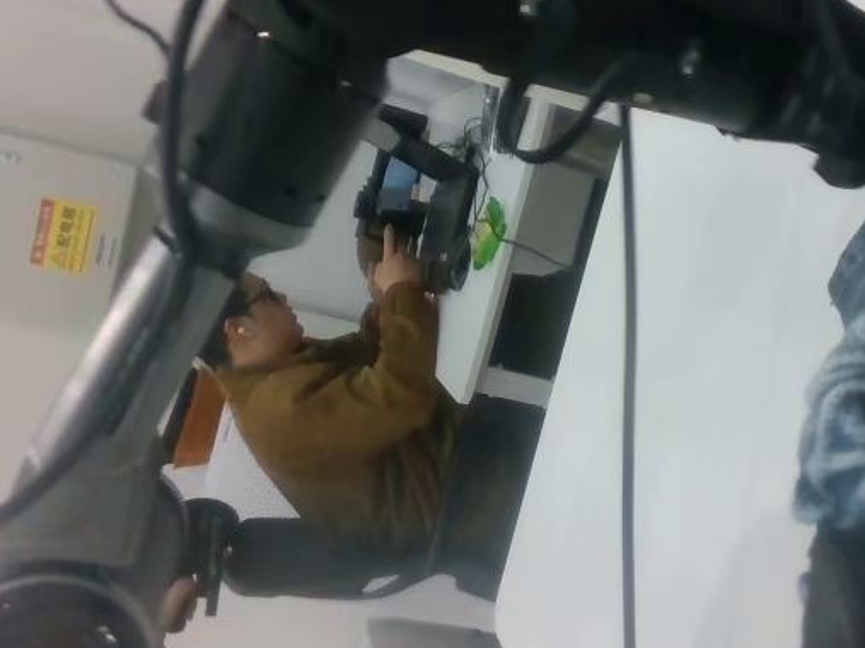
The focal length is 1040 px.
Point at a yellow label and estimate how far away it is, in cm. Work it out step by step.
Position in the image: (65, 222)
Edge pixels: (56, 269), (69, 200)
Size in the image = sqrt((69 - 56)^2 + (269 - 200)^2) = 70 px
True size: about 21.0 cm
Distance from the camera = focal length * true size / size in the image = 1040 * 21.0 / 70 = 312.0 cm
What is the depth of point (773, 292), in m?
0.566
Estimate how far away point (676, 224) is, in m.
0.720
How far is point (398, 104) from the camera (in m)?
3.062
